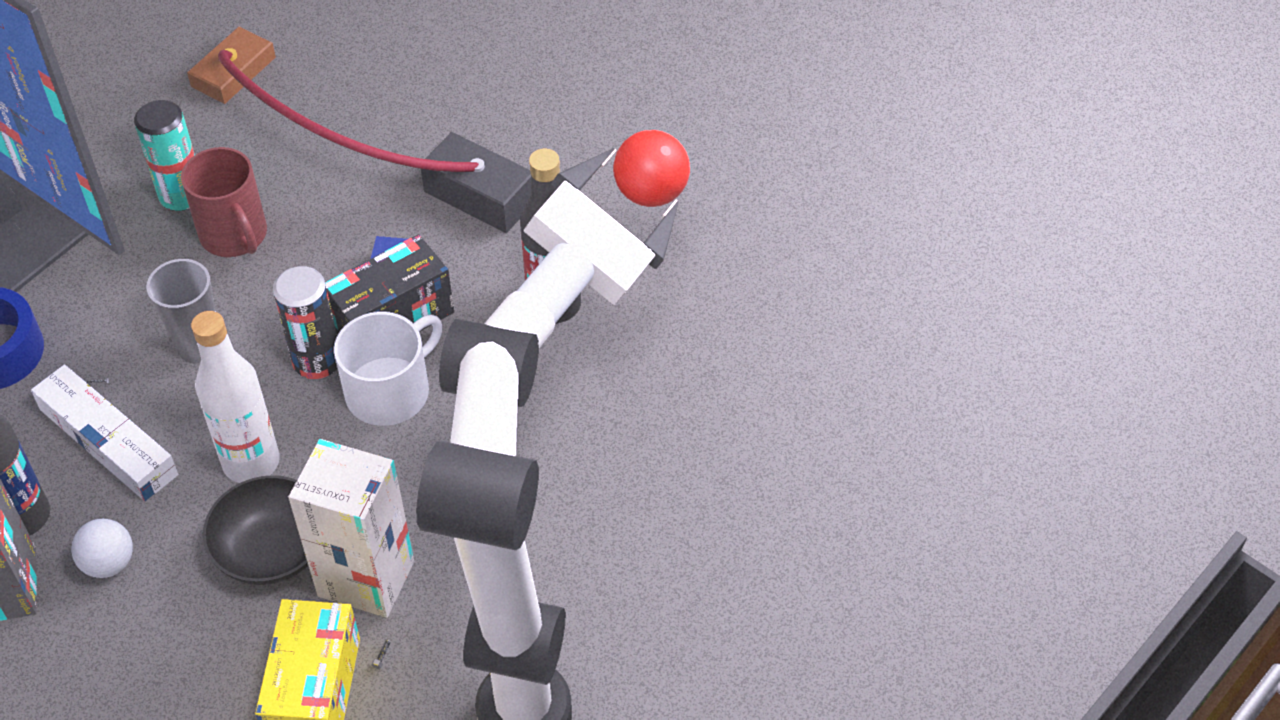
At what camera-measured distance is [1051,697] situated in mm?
1753

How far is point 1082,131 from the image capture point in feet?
7.191

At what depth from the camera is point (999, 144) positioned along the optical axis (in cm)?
218.0

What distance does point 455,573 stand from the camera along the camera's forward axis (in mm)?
1837

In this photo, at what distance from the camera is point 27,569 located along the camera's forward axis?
5.920 ft

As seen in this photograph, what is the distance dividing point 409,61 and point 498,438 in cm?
96.7

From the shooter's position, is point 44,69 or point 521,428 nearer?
point 44,69

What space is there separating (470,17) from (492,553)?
42.83 inches

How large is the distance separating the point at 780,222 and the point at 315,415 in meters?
0.570

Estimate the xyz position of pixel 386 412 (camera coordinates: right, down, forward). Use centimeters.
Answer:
(-26.4, 5.5, 192.5)

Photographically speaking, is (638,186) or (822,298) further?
(822,298)

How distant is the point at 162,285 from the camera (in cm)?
194.6

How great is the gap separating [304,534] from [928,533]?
620mm

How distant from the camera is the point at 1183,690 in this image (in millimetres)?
1745

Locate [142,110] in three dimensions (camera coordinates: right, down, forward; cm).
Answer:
(-54.9, -27.5, 203.5)

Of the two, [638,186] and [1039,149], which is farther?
[1039,149]

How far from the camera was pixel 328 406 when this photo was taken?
6.428 ft

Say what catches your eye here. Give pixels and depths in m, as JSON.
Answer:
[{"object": "can", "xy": [306, 321], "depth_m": 1.895}]
